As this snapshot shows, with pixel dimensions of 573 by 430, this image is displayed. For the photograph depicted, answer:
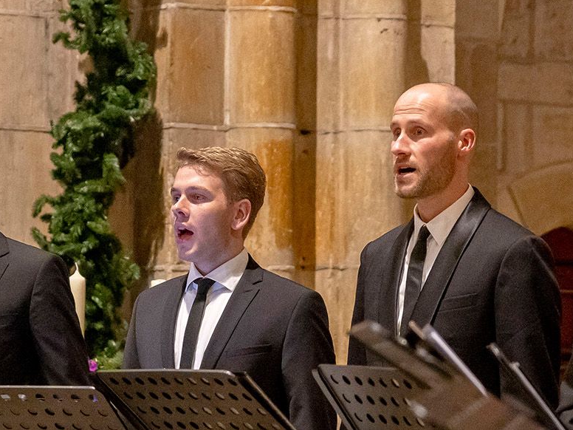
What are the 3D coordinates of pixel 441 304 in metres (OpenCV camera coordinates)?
(0.35, 0.20, 4.67)

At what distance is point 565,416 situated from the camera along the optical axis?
14.7 ft

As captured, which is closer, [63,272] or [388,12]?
[63,272]

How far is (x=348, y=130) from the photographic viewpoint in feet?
24.7

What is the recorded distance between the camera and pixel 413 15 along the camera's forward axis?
25.1ft

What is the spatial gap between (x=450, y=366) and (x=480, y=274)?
1.81 metres

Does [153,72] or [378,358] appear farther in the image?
[153,72]

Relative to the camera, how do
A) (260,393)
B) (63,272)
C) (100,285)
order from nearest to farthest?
(260,393) < (63,272) < (100,285)

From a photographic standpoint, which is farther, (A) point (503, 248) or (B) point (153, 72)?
(B) point (153, 72)

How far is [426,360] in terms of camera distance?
9.52 ft

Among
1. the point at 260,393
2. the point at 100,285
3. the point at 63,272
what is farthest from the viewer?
the point at 100,285

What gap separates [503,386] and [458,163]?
1571 mm

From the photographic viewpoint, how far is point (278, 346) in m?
4.87

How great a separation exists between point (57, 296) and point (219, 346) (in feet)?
1.61

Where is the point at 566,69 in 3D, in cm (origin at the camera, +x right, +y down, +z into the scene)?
(120, -62, 878)

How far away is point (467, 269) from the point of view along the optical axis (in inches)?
184

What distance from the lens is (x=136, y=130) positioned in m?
7.46

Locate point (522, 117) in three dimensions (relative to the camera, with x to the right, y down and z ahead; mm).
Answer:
(999, -415, 8689)

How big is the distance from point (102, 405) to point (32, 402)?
0.54 ft

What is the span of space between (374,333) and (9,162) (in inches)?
186

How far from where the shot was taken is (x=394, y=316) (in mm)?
4774

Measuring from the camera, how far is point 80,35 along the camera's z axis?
739 centimetres

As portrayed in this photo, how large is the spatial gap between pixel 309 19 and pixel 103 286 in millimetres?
1273
